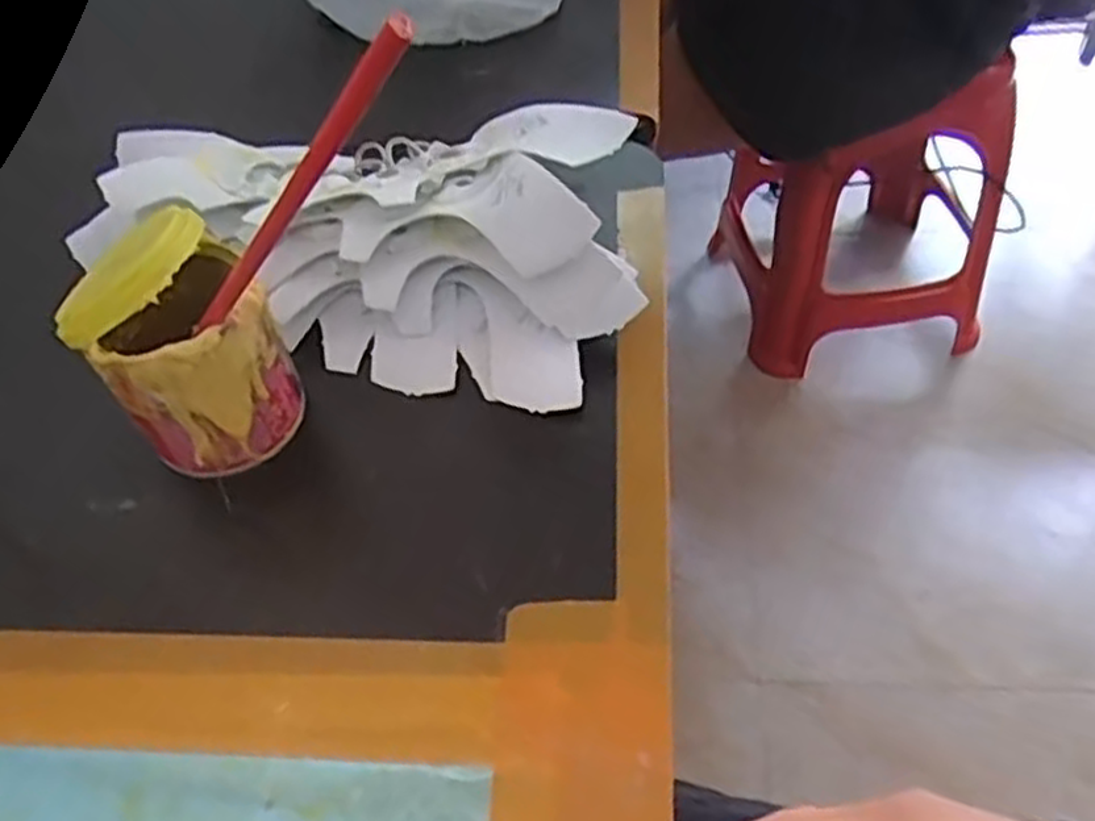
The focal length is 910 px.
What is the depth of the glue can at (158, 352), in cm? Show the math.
Endpoints: (110, 244), (281, 449)
Real size ≈ 10.4 cm
Apparent size = √((281 - 110)² + (449 - 244)²) = 267 px
Distance = focal length · real size / apparent size = 910 · 10.4 / 267 = 35.4 cm
